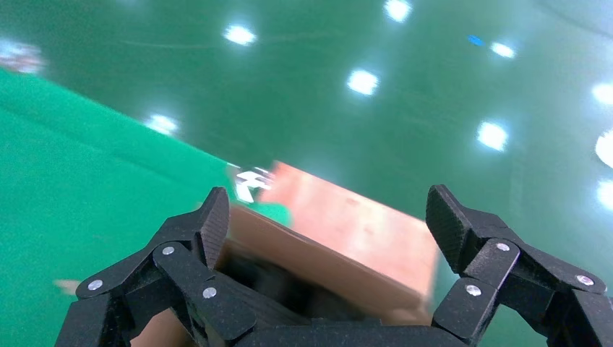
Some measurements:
(1) What distance separates the spot at pixel [551, 161] from the camera (meters)? Just the number.
Solution: 0.640
(2) What is the distance between the camera and the spot at pixel [301, 75] (meters)? Just the number.
Solution: 0.645
(3) Order the spot at pixel [54, 49] and the spot at pixel [563, 94] by distance to the camera: which is closest?
Solution: spot at pixel [54, 49]
